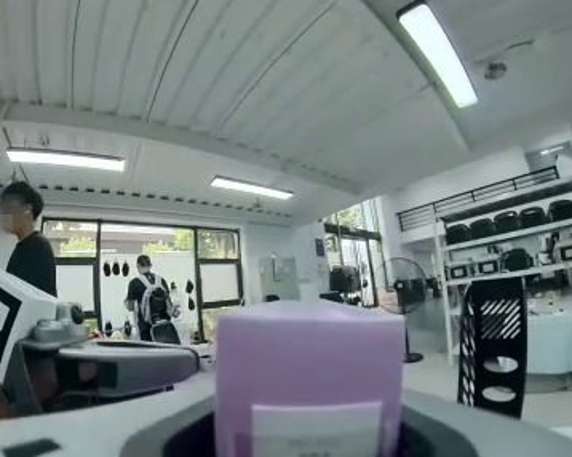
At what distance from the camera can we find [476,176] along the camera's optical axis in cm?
634.3

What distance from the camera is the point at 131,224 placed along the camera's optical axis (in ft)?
12.720

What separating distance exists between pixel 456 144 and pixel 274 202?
10.653 ft

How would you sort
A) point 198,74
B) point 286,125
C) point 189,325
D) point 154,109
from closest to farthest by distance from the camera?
point 198,74, point 154,109, point 286,125, point 189,325

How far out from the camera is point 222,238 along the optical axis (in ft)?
16.011

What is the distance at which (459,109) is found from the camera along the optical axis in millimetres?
2263

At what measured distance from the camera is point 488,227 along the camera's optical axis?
7.327ft

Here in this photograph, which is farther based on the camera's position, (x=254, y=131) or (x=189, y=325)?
(x=189, y=325)

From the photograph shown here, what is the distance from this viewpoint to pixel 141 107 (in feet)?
6.651

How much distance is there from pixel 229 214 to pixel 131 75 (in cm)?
317.1

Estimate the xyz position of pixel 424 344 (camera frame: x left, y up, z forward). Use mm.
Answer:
(-2169, -1779, 3143)

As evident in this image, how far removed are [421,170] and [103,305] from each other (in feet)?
17.814

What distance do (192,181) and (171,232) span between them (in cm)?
127.6

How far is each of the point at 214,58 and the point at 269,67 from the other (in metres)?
0.435

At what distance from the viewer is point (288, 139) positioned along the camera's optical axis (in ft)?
9.334

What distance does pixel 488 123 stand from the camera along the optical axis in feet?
7.962

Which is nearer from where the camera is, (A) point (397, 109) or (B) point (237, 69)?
(B) point (237, 69)

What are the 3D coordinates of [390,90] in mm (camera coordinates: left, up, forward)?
(-981, 1367, 2098)

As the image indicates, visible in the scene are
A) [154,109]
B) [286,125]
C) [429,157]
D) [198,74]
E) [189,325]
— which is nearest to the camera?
[198,74]

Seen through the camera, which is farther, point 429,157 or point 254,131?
point 429,157

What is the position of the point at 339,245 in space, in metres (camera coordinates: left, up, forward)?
(-1.283, -0.392, 5.700)

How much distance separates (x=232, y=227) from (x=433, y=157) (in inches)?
152.60

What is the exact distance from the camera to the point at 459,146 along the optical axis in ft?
9.489
